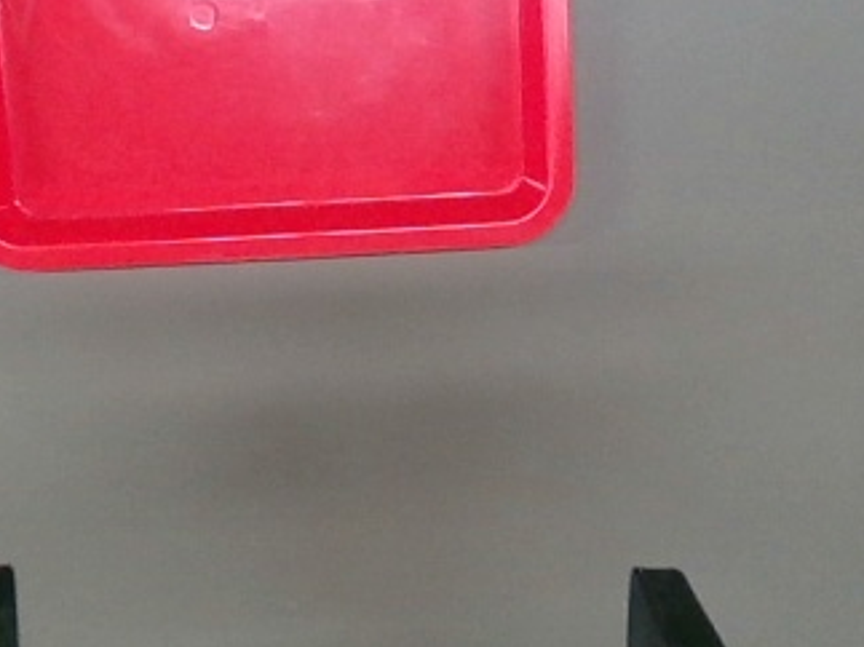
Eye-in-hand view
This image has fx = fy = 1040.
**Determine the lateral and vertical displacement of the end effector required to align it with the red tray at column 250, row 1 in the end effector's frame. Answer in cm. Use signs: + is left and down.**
6.7, -13.4

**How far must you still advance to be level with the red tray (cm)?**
41.3

